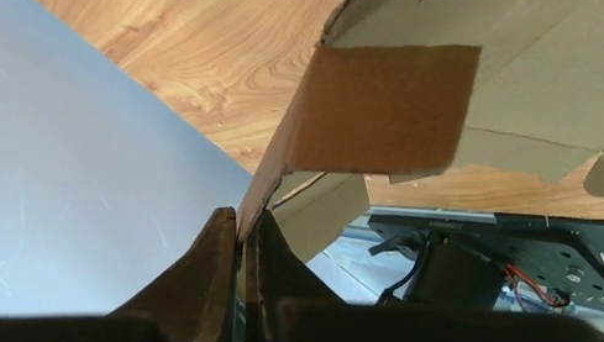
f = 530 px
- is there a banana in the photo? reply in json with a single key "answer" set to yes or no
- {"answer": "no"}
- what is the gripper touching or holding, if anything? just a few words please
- the edge of a cardboard piece
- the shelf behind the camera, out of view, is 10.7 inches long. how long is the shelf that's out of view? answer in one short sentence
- the shelf is 10.7 inches long.
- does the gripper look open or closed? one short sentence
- the gripper looks closed, with its fingers pinched together.
- Need to know the nearer one: the sheet located at x=587, y=0 or the point at x=426, y=232.
- the sheet located at x=587, y=0
